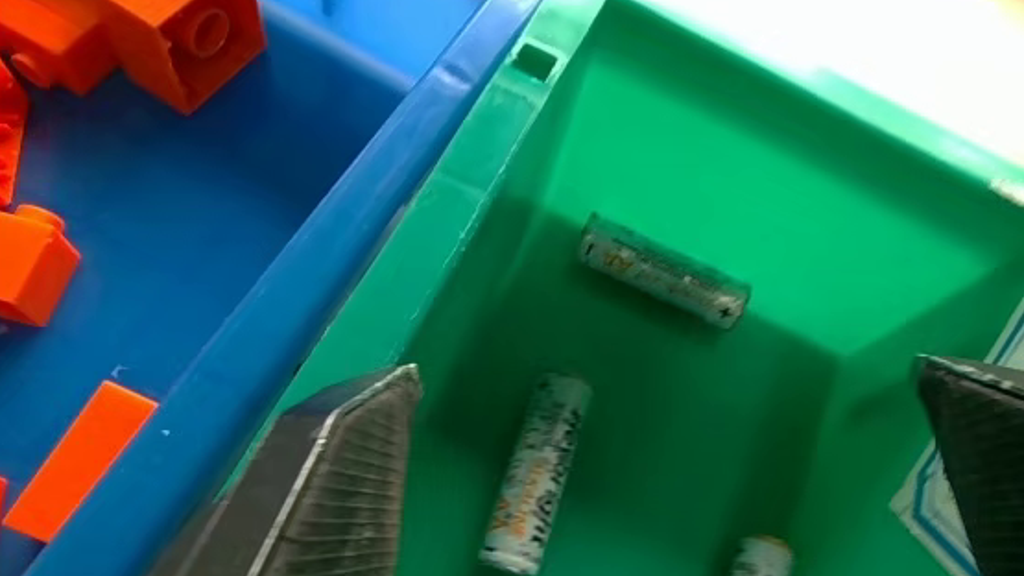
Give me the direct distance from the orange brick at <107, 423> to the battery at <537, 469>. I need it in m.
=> 0.095 m or so.
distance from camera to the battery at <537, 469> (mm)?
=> 184 mm.
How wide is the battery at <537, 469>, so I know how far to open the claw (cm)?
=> Around 1.5 cm, I'd say.
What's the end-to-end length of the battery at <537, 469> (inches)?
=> Estimated 2.0 in.
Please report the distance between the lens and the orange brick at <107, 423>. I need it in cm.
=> It's about 15.0 cm away.
